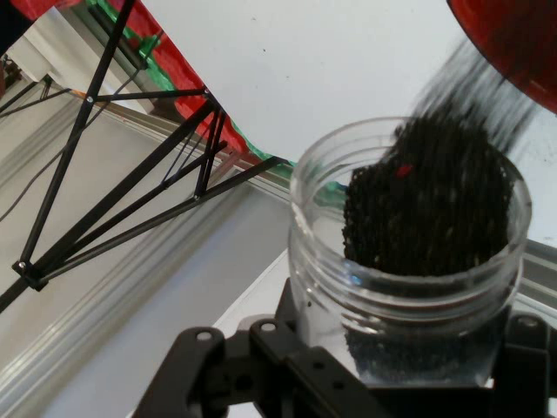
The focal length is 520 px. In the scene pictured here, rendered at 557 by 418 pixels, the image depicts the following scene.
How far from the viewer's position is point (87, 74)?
1.53m

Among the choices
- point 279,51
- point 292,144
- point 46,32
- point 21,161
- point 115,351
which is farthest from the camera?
point 21,161

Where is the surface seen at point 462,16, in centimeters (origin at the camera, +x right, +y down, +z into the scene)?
(7.7, -8.1, 22.2)

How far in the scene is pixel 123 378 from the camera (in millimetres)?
935

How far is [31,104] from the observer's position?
2.38 metres

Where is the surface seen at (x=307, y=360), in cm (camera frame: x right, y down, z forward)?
(0.6, 3.3, 11.6)

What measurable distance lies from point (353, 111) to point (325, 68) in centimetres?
5.0

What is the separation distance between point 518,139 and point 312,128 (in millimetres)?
281

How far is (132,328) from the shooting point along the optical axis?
1.02m

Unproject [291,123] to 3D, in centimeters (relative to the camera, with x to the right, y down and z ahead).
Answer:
(1.5, -10.5, 64.2)

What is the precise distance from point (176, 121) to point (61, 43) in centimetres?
36.6

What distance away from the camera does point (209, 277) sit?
39.79 inches

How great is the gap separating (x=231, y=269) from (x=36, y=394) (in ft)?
1.47

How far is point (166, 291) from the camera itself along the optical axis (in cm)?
105.1

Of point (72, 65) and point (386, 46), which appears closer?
point (386, 46)

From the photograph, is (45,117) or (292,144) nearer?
(292,144)

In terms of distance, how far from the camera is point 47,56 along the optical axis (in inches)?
75.00

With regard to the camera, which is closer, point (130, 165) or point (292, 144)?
point (292, 144)

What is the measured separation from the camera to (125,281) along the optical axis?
1.08 metres

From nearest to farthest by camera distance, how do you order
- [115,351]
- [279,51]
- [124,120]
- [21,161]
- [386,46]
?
[386,46]
[279,51]
[115,351]
[124,120]
[21,161]

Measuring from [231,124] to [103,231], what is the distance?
31.4 cm

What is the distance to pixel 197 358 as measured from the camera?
12.6 cm

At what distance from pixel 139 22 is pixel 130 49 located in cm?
17.2
